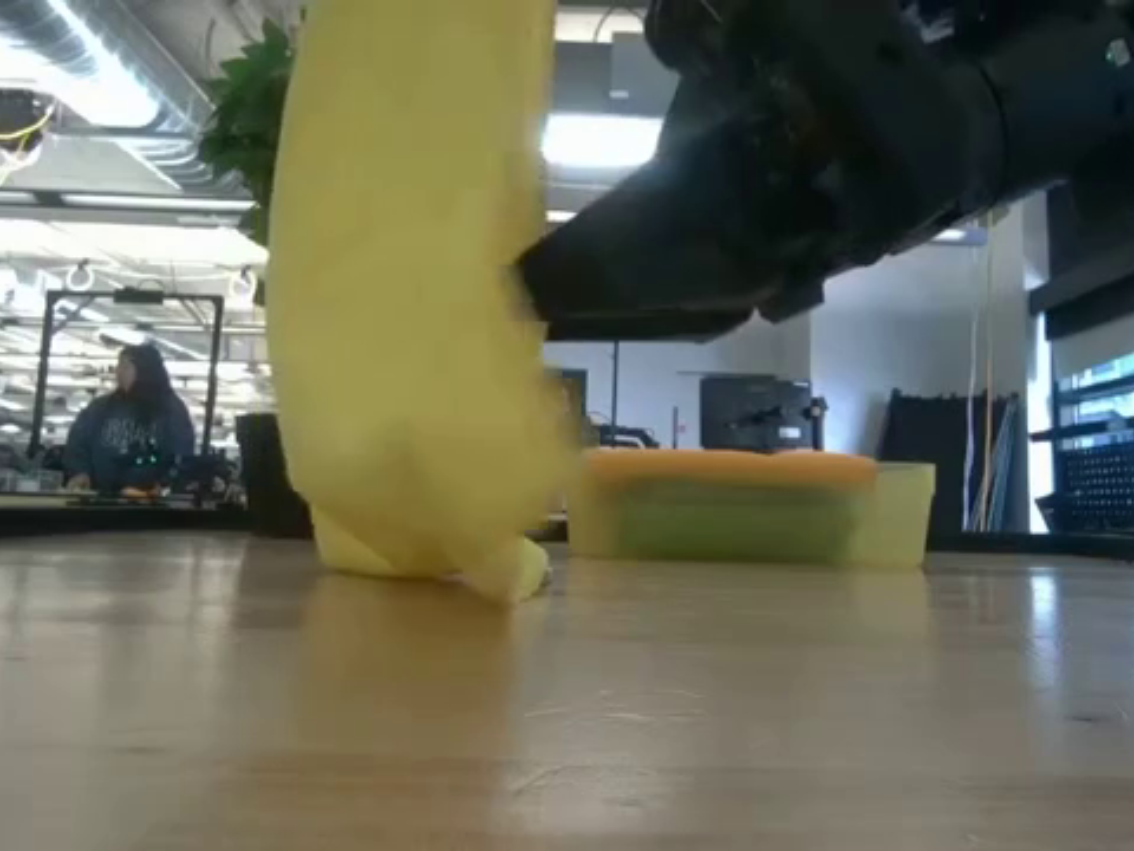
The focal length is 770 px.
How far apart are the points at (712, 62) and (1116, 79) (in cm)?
11.7
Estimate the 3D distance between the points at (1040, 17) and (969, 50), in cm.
2.5
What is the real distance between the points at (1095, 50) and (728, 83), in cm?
10.5
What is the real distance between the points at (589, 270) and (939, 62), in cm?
12.0
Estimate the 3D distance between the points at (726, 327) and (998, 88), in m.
0.12
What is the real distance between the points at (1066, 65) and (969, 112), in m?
0.03
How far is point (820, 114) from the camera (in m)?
0.15
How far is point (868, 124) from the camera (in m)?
0.15
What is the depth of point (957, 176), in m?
0.22
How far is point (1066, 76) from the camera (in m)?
0.22
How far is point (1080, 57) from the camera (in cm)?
22.2
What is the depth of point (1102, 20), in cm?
22.3
